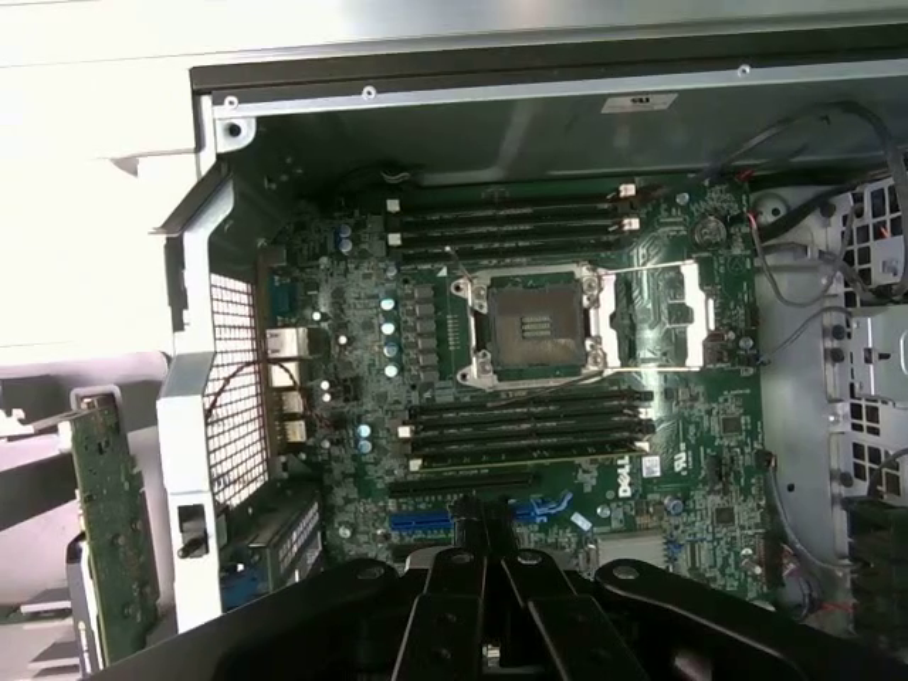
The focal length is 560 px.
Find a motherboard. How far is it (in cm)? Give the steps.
Position in the image: (536, 344)
Opposite edges: (276, 396), (759, 388)
Size in pixels = sqrt((759 - 276)^2 + (396 - 388)^2) = 483 px
Physical size: about 30.3 cm
Depth = focal length * physical size / size in pixels = 560 * 30.3 / 483 = 35.1 cm
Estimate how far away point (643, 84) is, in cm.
20.4
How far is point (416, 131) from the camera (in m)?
0.26
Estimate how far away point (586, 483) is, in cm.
35.7
